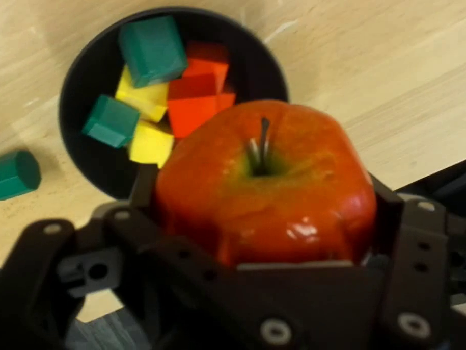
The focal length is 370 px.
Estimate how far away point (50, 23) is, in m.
0.30
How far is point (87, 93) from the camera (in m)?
0.29
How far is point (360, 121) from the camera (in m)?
0.37
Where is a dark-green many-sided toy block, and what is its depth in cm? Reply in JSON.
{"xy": [153, 52], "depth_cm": 26.4}
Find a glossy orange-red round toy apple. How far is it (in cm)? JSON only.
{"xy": [286, 211], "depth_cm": 11.0}
